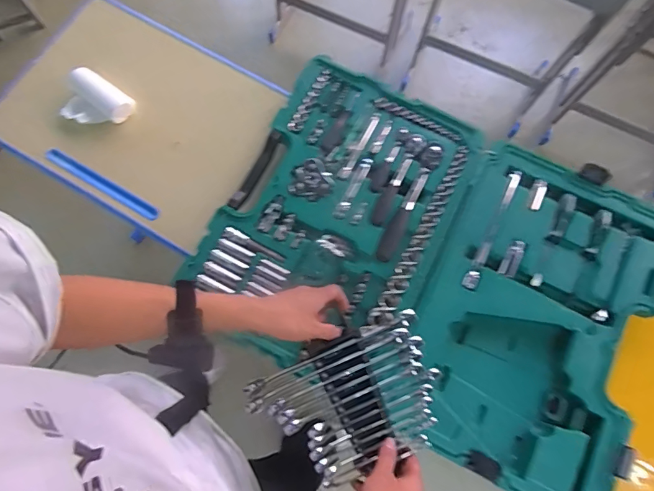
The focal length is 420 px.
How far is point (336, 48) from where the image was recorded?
169.6 cm

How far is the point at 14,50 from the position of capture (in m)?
1.59

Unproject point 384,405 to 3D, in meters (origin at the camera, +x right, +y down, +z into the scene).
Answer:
(0.073, 0.205, 0.540)

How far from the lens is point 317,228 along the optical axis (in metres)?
0.74

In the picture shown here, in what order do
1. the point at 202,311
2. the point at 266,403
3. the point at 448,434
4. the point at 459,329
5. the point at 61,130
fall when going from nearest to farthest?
the point at 202,311
the point at 266,403
the point at 448,434
the point at 459,329
the point at 61,130

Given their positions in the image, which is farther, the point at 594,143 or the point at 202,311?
the point at 594,143

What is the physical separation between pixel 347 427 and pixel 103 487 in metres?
0.32

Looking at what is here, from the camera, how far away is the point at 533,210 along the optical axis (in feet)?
2.51

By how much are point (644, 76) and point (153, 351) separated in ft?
7.29

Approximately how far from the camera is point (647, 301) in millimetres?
712

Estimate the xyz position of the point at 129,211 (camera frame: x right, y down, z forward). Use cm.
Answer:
(-37.6, -6.5, 79.7)

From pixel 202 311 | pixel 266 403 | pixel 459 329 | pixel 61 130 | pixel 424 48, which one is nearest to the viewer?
pixel 202 311

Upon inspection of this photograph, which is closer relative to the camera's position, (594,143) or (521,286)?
(521,286)

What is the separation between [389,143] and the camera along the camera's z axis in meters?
0.79

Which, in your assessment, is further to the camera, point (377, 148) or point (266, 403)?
point (377, 148)

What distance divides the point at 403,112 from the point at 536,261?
0.36 m

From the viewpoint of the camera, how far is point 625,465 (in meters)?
0.64

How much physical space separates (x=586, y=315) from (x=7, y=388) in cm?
79.8

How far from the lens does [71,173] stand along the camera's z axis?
78.7cm

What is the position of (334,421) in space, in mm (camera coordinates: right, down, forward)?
(9, 223, 533)

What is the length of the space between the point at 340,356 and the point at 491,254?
0.36m

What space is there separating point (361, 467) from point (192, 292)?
29.9 centimetres

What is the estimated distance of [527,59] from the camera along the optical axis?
1832 mm
